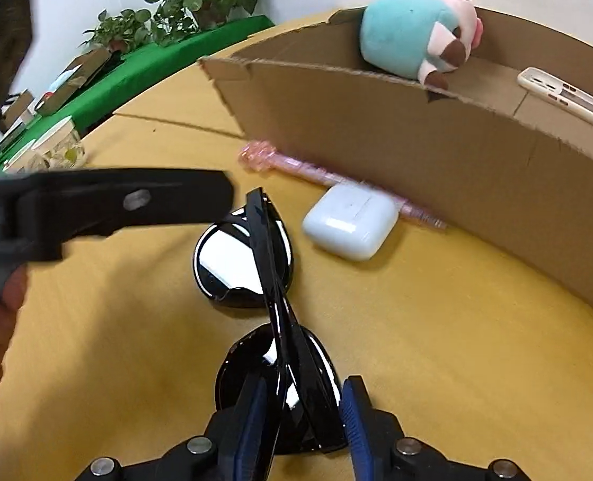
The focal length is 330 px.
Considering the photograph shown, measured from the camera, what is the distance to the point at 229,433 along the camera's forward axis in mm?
76

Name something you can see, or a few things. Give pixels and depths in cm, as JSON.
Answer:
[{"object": "white earbud case", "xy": [349, 220], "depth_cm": 16.1}, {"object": "pink pen", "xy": [301, 170], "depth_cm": 21.4}, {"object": "cardboard box", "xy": [513, 164], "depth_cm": 10.7}, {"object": "paper cup", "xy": [58, 143], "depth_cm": 33.9}]

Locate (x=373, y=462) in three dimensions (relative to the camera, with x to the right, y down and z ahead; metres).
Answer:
(0.019, 0.053, 0.064)

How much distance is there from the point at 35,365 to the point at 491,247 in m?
0.308

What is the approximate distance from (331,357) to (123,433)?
0.372 feet

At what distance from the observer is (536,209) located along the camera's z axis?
11.3 centimetres

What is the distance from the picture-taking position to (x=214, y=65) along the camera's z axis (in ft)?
0.643

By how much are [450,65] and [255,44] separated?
0.170 metres

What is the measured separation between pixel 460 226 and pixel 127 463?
21.4 cm

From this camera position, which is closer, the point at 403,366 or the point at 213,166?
the point at 403,366

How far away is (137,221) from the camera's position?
0.286 feet

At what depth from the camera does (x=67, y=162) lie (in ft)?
1.185

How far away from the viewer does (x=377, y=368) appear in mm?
127

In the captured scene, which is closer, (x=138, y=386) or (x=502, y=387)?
(x=502, y=387)

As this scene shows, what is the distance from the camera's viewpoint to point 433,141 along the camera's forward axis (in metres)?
0.132

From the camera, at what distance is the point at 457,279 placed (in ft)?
0.482

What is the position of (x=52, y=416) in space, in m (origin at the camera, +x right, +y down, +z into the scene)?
(-0.155, 0.100, 0.138)

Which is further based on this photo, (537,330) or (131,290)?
(131,290)
